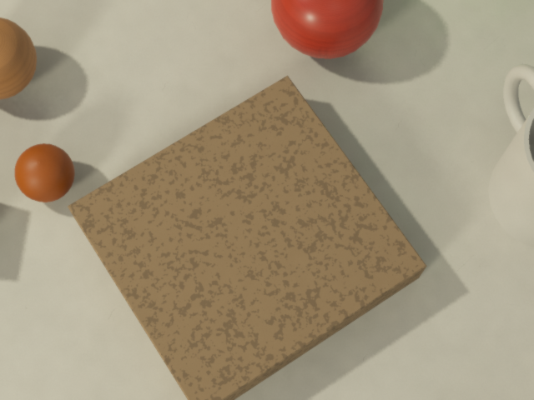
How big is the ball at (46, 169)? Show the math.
Real size ≈ 3.9 cm
Endpoints: (23, 193), (65, 151)
Size in pixels = √((65 − 23)² + (193 − 151)²) = 59 px
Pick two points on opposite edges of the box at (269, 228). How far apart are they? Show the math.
Real size ≈ 17.2 cm
Endpoints: (134, 313), (359, 173)
Size in pixels = √((359 − 134)² + (313 − 173)²) = 265 px
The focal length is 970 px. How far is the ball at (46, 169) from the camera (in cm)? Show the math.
Distance from the camera = focal length × real size ÷ size in pixels = 970 × 3.9 ÷ 59 = 64.1 cm
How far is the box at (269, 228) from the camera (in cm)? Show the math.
Distance from the camera = focal length × real size ÷ size in pixels = 970 × 17.2 ÷ 265 = 63.0 cm
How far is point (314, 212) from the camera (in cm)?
63.3
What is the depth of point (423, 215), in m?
0.67
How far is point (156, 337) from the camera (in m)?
0.61
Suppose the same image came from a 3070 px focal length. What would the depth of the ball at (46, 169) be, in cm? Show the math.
Distance from the camera = focal length × real size ÷ size in pixels = 3070 × 3.9 ÷ 59 = 202.9 cm
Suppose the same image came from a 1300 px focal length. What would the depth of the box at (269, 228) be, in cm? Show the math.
Distance from the camera = focal length × real size ÷ size in pixels = 1300 × 17.2 ÷ 265 = 84.4 cm
